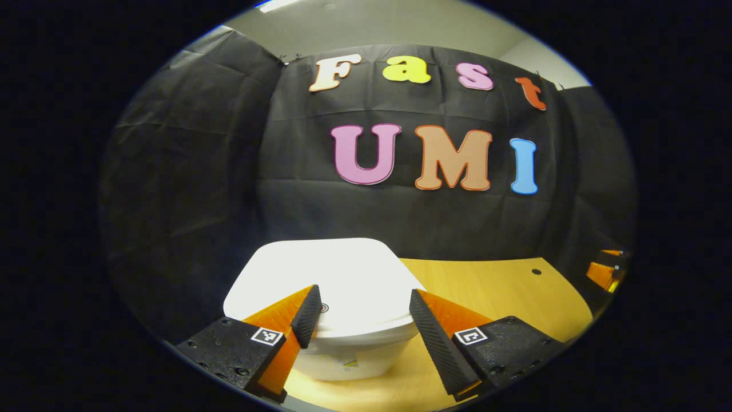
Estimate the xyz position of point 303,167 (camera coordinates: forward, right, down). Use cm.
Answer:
(82.2, -29.8, -21.9)

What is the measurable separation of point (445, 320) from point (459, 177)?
715 mm

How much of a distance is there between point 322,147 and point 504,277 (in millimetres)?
1024

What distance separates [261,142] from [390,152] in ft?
2.241

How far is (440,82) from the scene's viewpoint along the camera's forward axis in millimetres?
593

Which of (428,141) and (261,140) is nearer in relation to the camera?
(428,141)

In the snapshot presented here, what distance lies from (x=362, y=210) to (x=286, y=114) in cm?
72.6

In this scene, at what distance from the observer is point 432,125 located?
2.139 ft

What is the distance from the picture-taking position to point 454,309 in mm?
98

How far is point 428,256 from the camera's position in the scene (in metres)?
0.788

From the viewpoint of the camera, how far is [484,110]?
21.98 inches

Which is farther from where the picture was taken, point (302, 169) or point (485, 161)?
point (302, 169)

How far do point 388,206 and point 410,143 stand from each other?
318 mm

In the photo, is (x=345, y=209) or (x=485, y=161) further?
(x=345, y=209)

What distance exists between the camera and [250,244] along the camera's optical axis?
0.776 meters

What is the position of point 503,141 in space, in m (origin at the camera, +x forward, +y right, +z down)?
(0.563, 0.596, -0.324)

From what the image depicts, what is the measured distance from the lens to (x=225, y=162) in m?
0.560

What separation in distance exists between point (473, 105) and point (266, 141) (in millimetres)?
1067

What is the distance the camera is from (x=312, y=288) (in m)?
0.142

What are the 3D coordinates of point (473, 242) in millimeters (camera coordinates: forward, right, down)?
(706, 493, 179)

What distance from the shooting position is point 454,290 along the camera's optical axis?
0.481 meters
